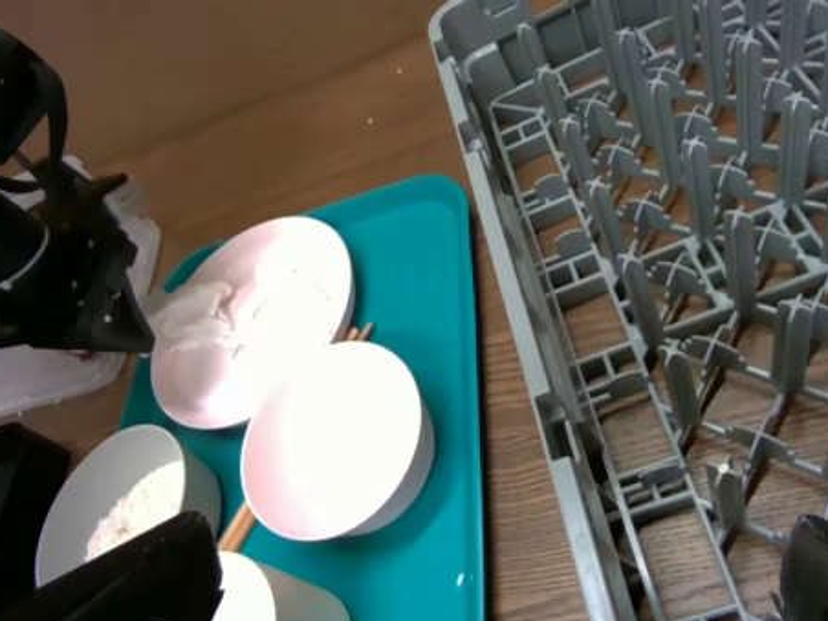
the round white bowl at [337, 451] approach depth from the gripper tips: 23.9 centimetres.
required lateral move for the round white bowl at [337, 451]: Left.
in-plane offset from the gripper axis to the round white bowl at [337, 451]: 10.3 centimetres to the left / 15.9 centimetres down.
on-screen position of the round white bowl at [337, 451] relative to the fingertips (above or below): Above.
